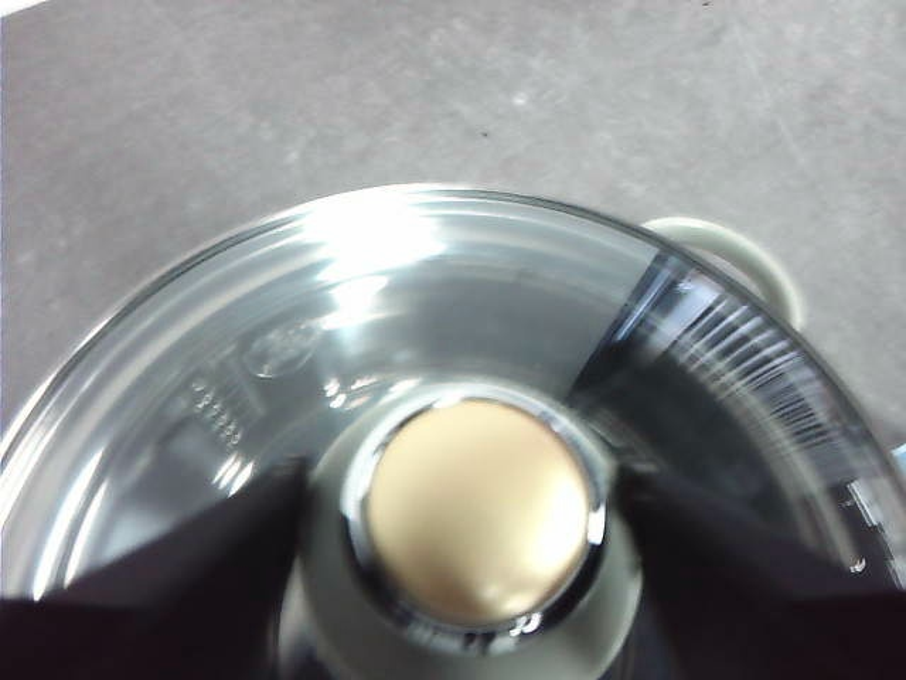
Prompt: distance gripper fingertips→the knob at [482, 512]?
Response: My estimate: 0.020 meters.

